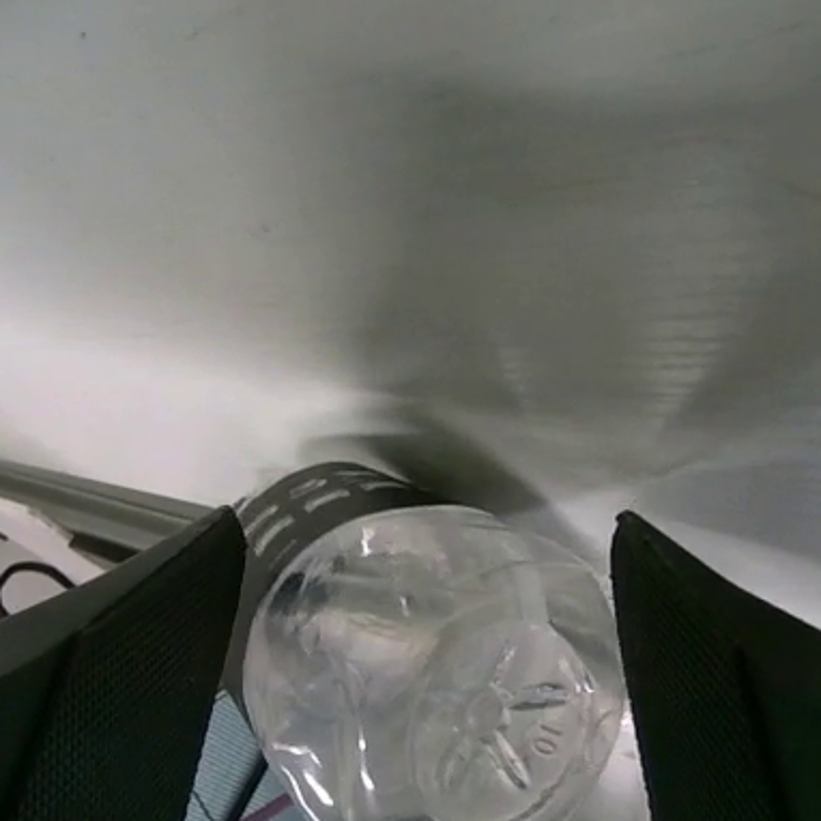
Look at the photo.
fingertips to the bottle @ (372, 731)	3.6 cm.
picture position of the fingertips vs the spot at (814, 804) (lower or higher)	Higher.
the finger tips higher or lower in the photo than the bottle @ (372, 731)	Higher.
